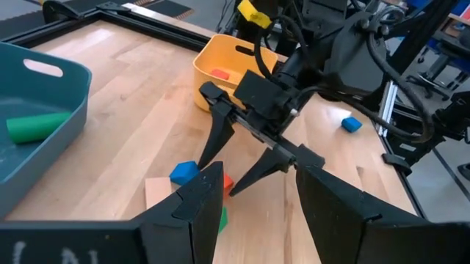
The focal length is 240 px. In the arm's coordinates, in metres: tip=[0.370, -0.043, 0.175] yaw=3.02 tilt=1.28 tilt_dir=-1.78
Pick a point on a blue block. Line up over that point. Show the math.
Blue block: pixel (185, 171)
Going straight down, the gripper lands: below the image
Gap right in the image ≈ -0.033 m
Gap up in the image ≈ 0.129 m
Image right, in the arm's axes = (cos(yaw), sin(yaw)) = (cos(3.02), sin(3.02)) = (-0.993, 0.121)
Image up, in the arm's axes = (-sin(yaw), cos(yaw)) = (-0.121, -0.993)
Move = gap right × image right + gap up × image up = -0.033 × (-0.993, 0.121) + 0.129 × (-0.121, -0.993) = (0.017, -0.132) m
Goal = tip + move = (0.370, -0.043) + (0.017, -0.132) = (0.387, -0.175) m
Distance to move = √(0.017² + (-0.132)²) = 0.133 m
Lined up to begin with (within 0.02 m)? 0.133 ≥ 0.02, so no
